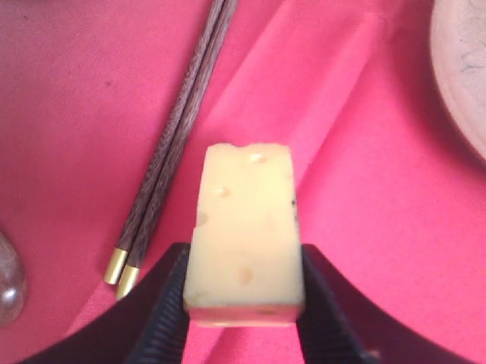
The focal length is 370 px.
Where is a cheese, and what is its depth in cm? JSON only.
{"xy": [245, 280], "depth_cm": 10.0}
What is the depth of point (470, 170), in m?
0.16
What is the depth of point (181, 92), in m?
0.18
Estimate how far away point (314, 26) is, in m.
0.18
